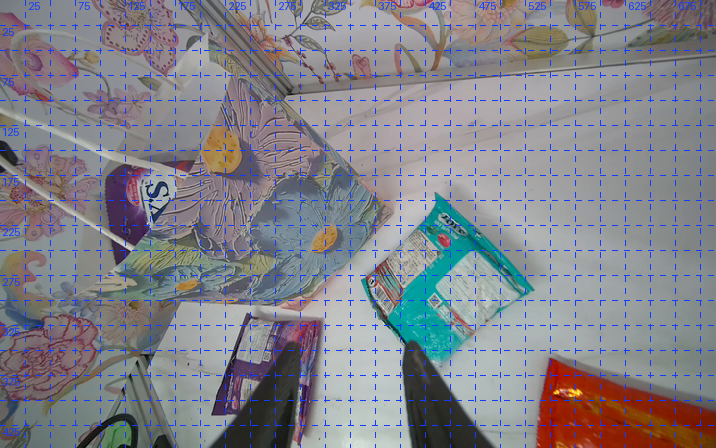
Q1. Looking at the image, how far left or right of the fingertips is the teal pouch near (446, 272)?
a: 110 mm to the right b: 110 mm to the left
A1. a

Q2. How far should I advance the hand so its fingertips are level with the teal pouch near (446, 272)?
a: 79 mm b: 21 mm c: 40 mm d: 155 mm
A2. d

